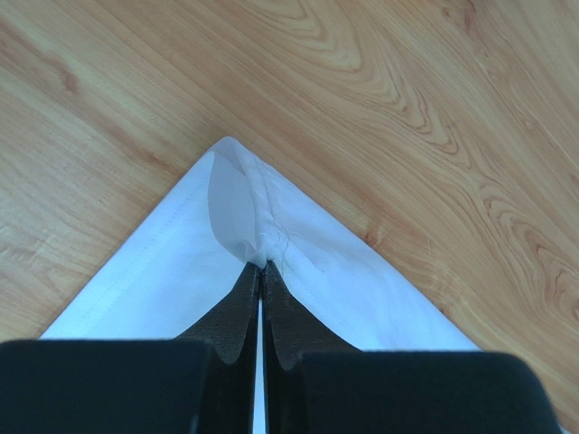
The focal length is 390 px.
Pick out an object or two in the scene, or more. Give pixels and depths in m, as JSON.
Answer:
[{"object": "cloth", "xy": [170, 272], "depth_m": 0.228}]

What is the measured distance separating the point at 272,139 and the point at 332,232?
0.073 m

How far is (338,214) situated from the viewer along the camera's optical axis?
0.884 feet

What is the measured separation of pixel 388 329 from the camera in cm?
28.9

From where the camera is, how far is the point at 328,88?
25.5cm

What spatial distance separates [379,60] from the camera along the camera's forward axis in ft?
0.874

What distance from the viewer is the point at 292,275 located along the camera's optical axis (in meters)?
0.247

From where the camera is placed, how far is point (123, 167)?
0.698 ft

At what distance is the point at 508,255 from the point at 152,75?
0.307m

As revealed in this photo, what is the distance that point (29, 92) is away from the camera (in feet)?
0.626

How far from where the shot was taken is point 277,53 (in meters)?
0.239

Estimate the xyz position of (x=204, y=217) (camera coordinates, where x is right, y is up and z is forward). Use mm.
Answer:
(-51, -1, 232)

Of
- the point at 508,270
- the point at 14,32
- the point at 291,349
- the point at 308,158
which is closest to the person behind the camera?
the point at 291,349

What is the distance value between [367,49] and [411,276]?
16.5 cm

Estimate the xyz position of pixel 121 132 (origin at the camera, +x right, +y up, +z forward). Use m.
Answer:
(-0.093, 0.047, 0.210)

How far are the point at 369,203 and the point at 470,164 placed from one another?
9.3 cm

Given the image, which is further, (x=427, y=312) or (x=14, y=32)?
(x=427, y=312)

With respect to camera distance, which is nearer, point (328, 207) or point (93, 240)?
point (93, 240)
